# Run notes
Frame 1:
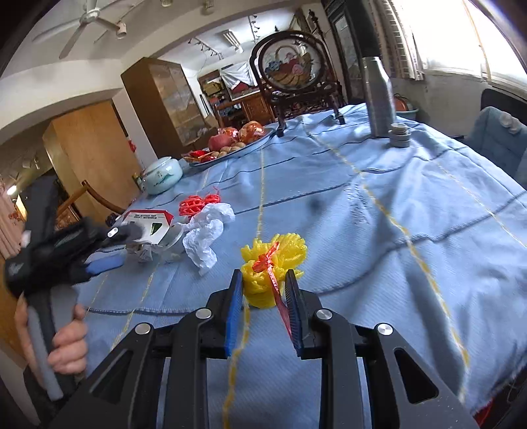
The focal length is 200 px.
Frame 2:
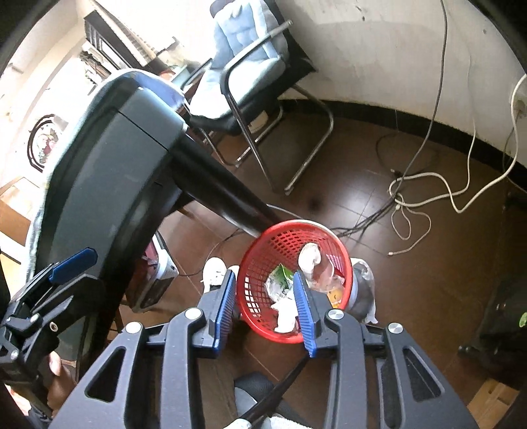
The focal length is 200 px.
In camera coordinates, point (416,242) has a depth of 56cm.
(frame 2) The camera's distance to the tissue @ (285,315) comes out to 34cm.
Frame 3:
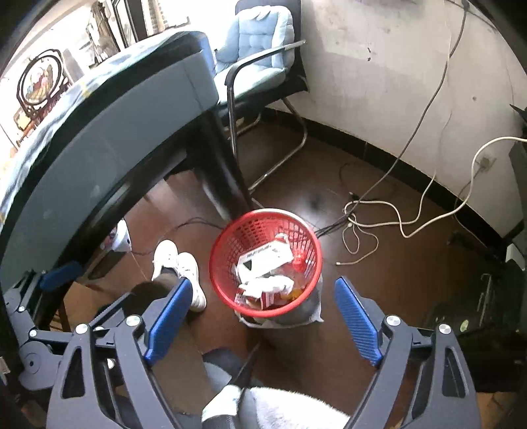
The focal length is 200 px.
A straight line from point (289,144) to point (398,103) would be 67cm long.
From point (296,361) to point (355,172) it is 89cm.
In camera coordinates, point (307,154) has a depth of 106cm.
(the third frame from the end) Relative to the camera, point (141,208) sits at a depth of 53cm.
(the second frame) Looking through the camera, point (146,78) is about 16cm away.
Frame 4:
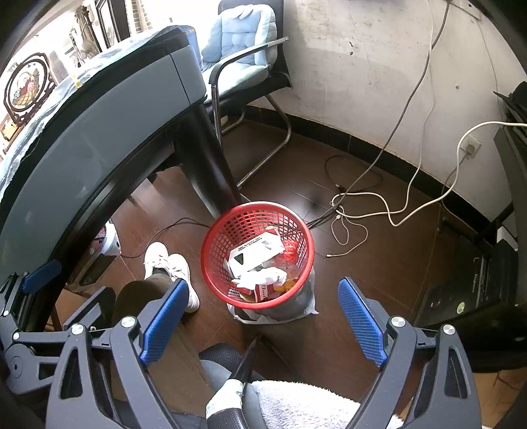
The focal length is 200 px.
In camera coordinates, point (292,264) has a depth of 41cm.
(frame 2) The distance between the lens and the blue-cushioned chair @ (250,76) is 57cm.
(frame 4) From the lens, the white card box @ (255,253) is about 41cm away.
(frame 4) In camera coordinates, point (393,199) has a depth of 83cm.
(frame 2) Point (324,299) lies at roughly 9cm from the camera.
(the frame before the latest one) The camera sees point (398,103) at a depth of 59cm.
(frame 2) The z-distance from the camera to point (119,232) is 21cm.
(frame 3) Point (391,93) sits 59cm from the camera.
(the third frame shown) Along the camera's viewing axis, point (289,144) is 112cm out.
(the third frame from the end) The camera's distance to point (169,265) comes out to 68cm.
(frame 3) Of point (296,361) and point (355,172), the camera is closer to point (296,361).
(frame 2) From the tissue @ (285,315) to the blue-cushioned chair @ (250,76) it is 73cm.
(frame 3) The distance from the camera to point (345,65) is 62cm.
